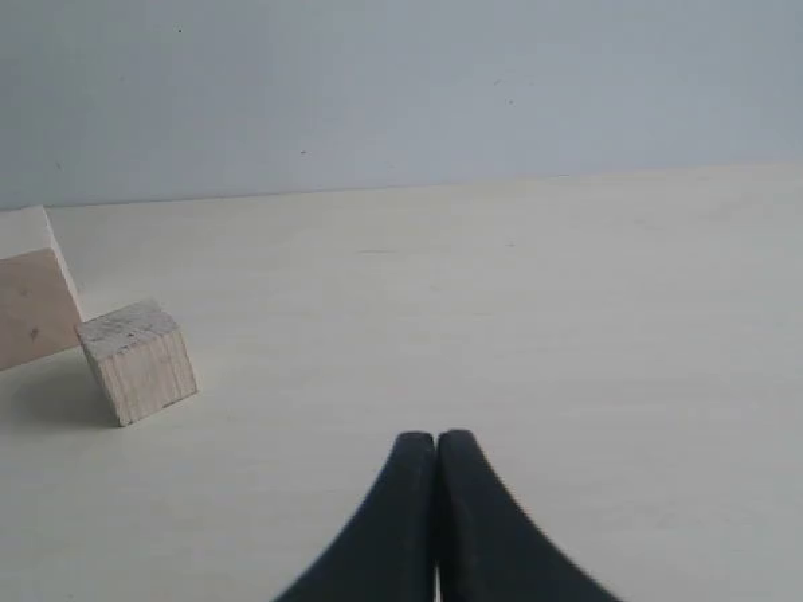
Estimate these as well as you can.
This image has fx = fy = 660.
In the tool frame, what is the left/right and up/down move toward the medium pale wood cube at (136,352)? left by 168 mm, then down by 92 mm
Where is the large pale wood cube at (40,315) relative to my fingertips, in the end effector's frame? left by 262 mm, then down by 97 mm, then forward by 327 mm
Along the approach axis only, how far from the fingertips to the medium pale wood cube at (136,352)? ~254 mm
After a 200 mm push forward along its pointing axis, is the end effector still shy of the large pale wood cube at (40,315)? yes
